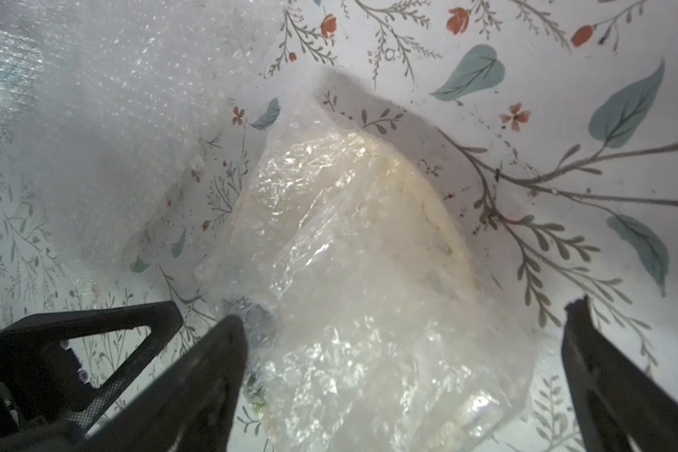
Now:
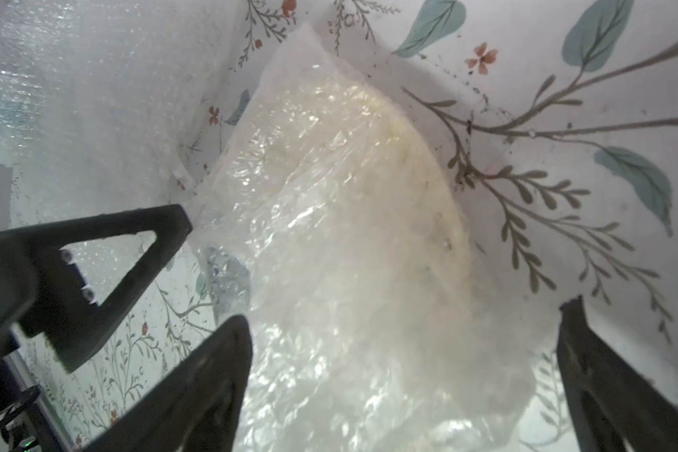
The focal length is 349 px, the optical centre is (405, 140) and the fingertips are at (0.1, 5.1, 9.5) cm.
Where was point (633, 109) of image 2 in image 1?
[644, 186]
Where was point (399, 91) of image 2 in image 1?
[433, 130]
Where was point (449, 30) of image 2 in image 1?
[487, 84]
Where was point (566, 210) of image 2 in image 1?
[577, 261]
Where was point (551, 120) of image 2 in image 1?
[572, 182]
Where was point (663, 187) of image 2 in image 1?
[662, 255]
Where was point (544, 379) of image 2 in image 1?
[542, 400]
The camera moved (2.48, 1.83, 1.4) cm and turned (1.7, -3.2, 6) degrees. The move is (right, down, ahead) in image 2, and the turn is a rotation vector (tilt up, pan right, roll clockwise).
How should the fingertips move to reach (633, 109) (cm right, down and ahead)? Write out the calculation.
In image 1: (644, 186)
Lens distortion: small, but non-square pixels can throw off triangulation
Depth: about 10.5 cm
Right of the camera = (x - centre x) * depth / focal length = (633 - 405) * 10.5 / 349 = 6.9 cm
Down from the camera = (y - centre y) * depth / focal length = (109 - 140) * 10.5 / 349 = -0.9 cm
From the fingertips = (right, down, depth) - fingertips = (6.9, -0.9, 10.5) - (0.1, 5.1, 9.5) = (6.8, -6.0, 1.0) cm
If I closed now, would that point be between the fingertips? no
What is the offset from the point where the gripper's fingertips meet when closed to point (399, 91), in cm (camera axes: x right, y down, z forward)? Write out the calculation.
In image 1: (433, 130)
Lens distortion: small
Without the rotation = (433, 130) rotated by (-1.7, 3.2, -6) degrees = (452, 136)
Shift in x = 452 - 399 = 53 px
Pixels from centre = 452 - 405 = 47 px
Depth = (focal length * move right - pixels from centre * move ahead) / shift = (349 * 2.48 - 47 * 1.4) / 53 = (865.52 - 65.8) / 53 = 799.72 / 53 = 15.1 cm
Right of the camera = (x - centre x) * depth / focal length = (399 - 405) * 15.1 / 349 = -0.3 cm
Down from the camera = (y - centre y) * depth / focal length = (91 - 140) * 15.1 / 349 = -2.1 cm
From the fingertips = (right, down, depth) - fingertips = (-0.3, -2.1, 15.1) - (0.1, 5.1, 9.5) = (-0.4, -7.2, 5.6) cm
If I closed now, would that point be between the fingertips? no
